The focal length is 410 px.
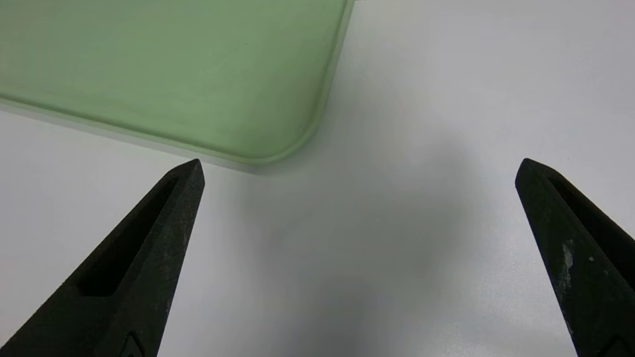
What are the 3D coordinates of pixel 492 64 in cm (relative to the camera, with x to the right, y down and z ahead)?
(9.2, -5.9, 21.2)

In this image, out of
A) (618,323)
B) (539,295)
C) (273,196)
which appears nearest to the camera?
(618,323)

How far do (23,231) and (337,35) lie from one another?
0.225 metres

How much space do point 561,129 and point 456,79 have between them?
0.057 metres

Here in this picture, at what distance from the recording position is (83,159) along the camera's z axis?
253 mm

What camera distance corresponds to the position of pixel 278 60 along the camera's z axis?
9.30 inches

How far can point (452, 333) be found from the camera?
19.2cm

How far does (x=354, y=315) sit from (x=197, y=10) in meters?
0.202

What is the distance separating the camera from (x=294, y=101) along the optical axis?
22.9 cm

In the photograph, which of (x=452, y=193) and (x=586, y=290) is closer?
(x=586, y=290)

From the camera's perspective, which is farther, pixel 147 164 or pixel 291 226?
pixel 147 164

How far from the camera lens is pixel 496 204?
19.9cm

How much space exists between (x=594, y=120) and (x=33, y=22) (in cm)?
34.6

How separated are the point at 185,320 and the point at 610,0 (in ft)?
0.913

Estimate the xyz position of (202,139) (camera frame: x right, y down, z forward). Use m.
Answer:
(-0.066, -0.022, 0.237)

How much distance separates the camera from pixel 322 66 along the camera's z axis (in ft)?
0.754

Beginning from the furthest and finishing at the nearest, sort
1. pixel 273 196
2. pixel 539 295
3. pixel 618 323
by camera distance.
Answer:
pixel 273 196
pixel 539 295
pixel 618 323

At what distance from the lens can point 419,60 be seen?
22.1 centimetres

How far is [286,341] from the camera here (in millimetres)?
207

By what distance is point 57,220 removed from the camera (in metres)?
0.249

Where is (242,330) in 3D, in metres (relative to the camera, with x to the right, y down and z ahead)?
(-0.039, 0.080, 0.213)

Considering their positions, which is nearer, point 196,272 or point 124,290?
point 124,290

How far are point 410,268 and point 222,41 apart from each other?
169 millimetres
